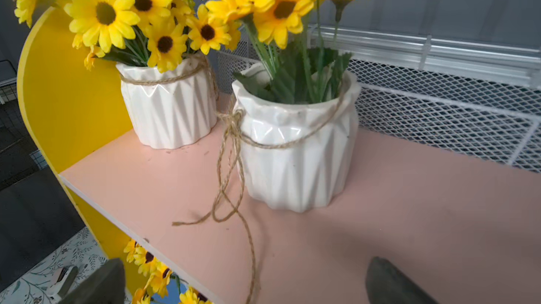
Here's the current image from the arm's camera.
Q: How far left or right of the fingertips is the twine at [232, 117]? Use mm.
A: 13 left
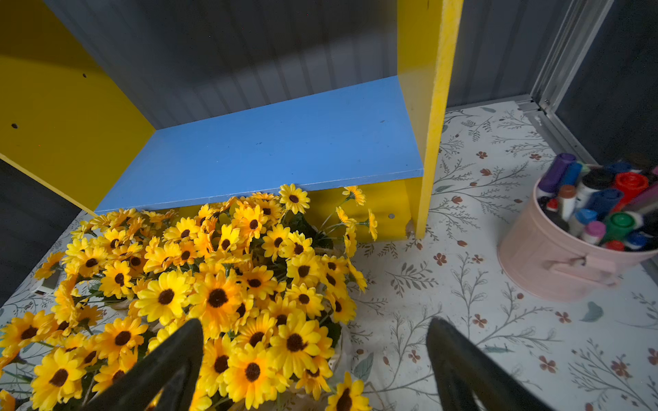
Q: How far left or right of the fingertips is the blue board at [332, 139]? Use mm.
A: 16 right
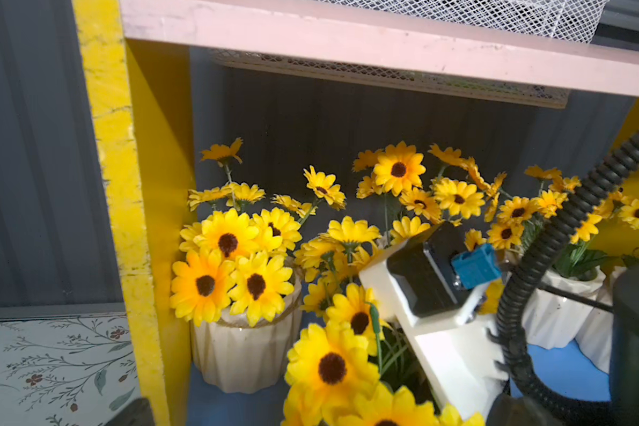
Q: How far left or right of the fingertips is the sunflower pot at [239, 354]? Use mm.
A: 67 left
